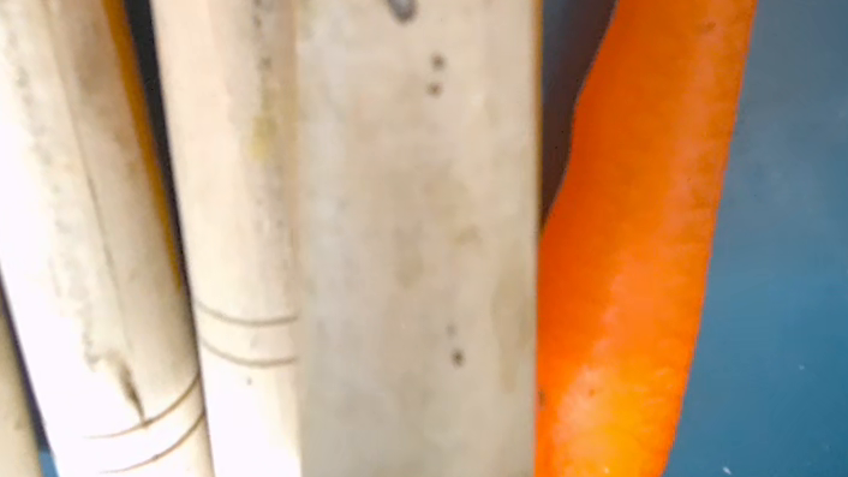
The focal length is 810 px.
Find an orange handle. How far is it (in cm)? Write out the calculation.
Location: (634, 214)
Endpoints: (590, 70), (738, 101)
Size in the image = sqrt((738 - 590)^2 + (101 - 70)^2) = 151 px
Real size: about 2.0 cm
Depth = focal length * real size / size in the image = 810 * 2.0 / 151 = 10.7 cm
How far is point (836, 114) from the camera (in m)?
0.13
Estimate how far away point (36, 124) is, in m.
0.10
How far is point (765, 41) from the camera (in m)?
0.12
